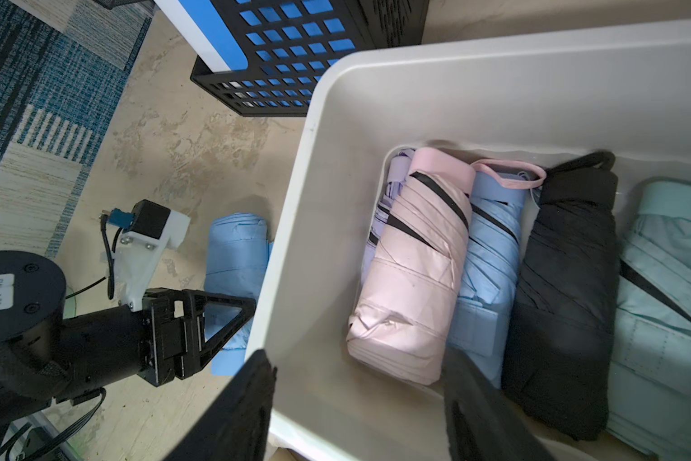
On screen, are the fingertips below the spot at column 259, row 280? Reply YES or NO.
YES
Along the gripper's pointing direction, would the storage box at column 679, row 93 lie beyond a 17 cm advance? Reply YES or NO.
NO
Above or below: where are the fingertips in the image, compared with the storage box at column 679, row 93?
below
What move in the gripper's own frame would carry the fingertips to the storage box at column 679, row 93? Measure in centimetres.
right by 17.3 cm / up by 6.1 cm / forward by 10.9 cm
